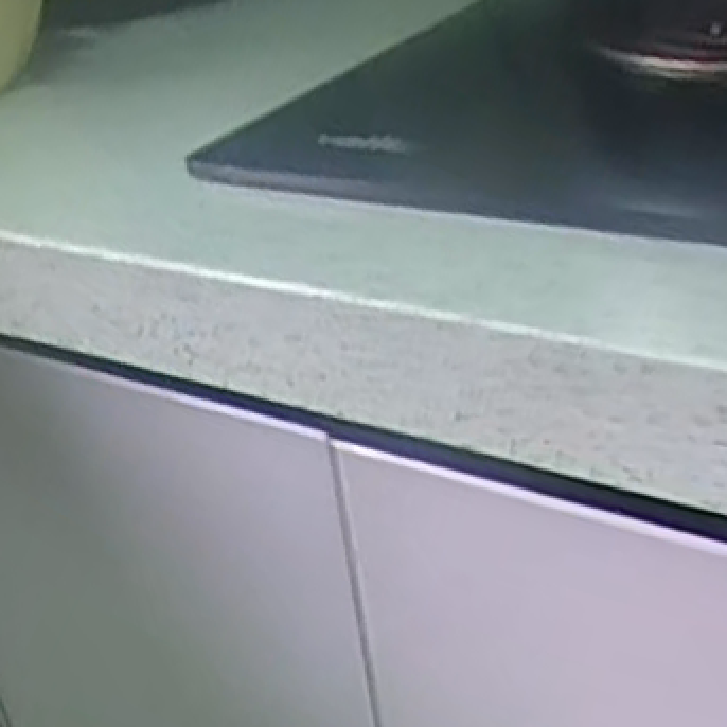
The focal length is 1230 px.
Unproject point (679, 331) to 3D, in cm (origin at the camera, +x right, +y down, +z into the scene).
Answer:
(8.8, -0.8, 34.9)

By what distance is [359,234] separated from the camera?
44.2 cm

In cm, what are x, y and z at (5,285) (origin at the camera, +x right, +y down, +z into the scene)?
(-14.8, -3.2, 51.1)

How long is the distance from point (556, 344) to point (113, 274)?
0.613 ft

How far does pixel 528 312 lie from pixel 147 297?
0.155m

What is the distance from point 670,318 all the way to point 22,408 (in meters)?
0.386

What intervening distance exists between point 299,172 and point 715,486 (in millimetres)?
223

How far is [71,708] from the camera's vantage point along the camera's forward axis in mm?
775

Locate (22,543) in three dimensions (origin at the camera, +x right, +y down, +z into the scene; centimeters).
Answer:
(-20.1, 10.6, 70.8)

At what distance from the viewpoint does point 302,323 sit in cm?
41.9

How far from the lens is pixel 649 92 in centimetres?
54.7

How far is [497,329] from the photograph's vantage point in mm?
370

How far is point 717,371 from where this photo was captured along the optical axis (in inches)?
13.08

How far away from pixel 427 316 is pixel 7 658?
51.3 centimetres

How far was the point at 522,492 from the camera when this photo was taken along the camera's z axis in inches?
17.54

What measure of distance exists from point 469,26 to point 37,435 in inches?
11.70

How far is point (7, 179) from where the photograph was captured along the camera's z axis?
69.6 cm

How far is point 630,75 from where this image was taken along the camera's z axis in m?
0.541
